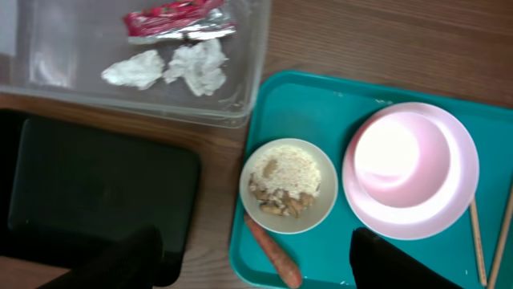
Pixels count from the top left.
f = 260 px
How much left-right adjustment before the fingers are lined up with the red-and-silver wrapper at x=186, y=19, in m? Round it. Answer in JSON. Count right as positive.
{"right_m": -0.08}

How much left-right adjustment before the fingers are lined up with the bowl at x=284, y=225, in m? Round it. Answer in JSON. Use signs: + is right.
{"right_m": 0.04}

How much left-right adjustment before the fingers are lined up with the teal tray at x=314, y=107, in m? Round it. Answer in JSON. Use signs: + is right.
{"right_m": 0.08}

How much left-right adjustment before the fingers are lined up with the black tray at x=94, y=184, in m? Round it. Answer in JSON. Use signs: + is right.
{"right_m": -0.23}

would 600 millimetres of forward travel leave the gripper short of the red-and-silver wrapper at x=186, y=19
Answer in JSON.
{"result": false}

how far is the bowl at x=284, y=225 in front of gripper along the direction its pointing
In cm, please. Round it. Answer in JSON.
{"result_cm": 19}

